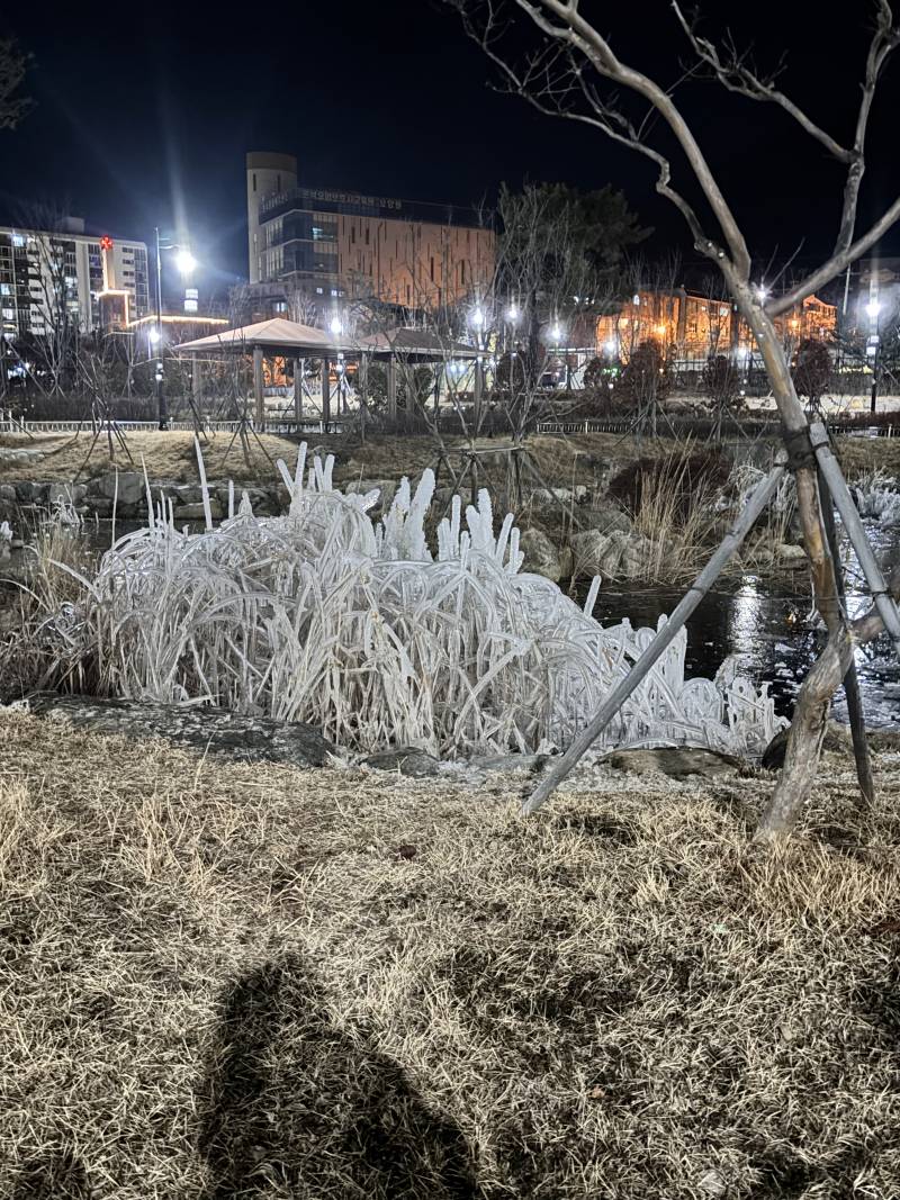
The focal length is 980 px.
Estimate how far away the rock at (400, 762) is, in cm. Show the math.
Edges: (365, 758), (439, 770)
Actual span ≈ 29.0 cm
Apparent span = √((439 - 365)² + (770 - 758)²) = 75 px
Depth = focal length × actual span / apparent span = 980 × 29.0 / 75 = 378.9 cm
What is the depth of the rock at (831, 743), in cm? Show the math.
Edges: (762, 754), (850, 733)
Actual span ≈ 38.7 cm
Apparent span = √((850 - 762)² + (754 - 733)²) = 90 px
Depth = focal length × actual span / apparent span = 980 × 38.7 / 90 = 421.4 cm
